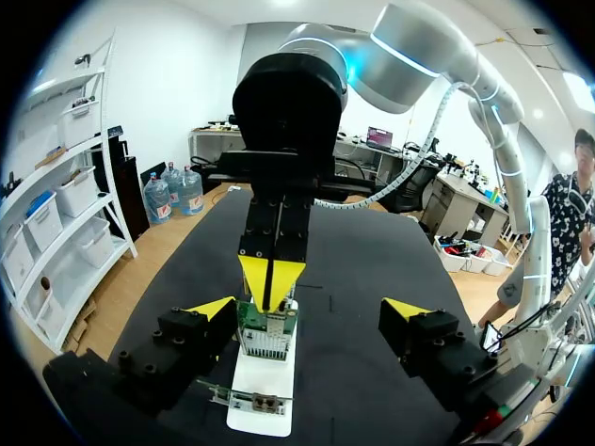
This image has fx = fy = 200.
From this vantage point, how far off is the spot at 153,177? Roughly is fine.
152 cm
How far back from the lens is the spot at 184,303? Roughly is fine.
28 cm
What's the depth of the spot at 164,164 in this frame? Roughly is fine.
197 cm
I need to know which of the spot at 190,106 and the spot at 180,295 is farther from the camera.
the spot at 190,106
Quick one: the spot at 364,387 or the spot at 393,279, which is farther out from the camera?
the spot at 393,279
